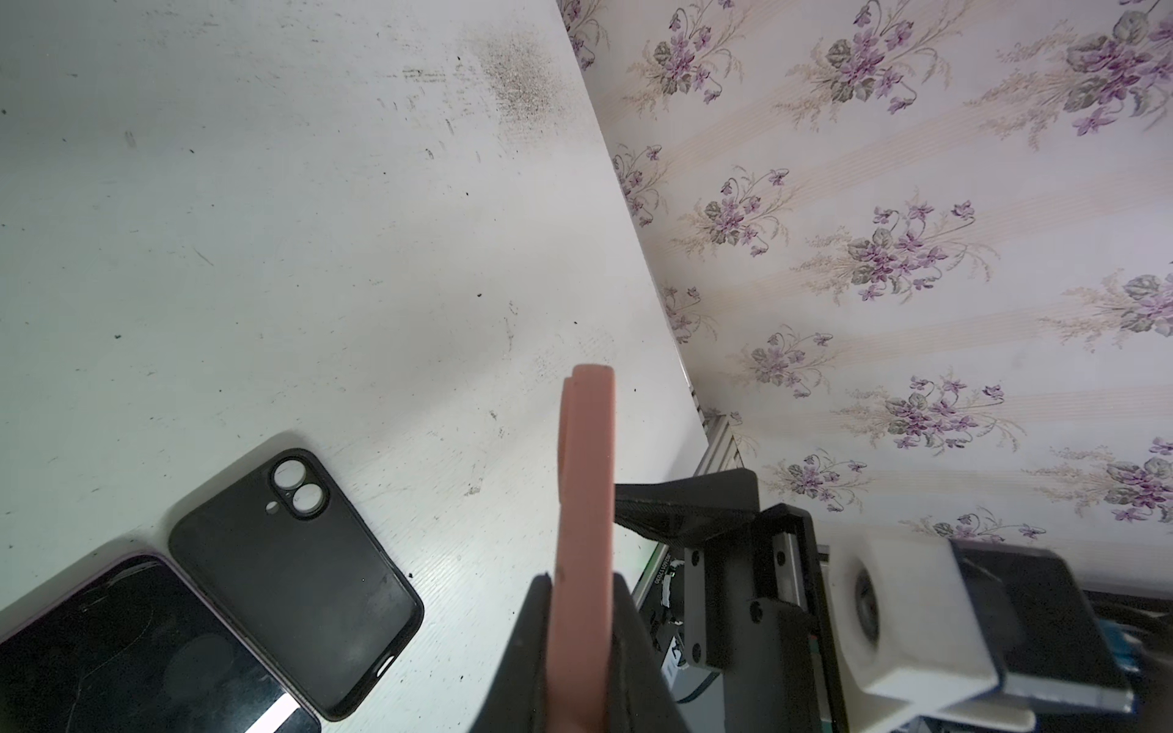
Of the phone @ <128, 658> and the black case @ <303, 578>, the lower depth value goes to the phone.
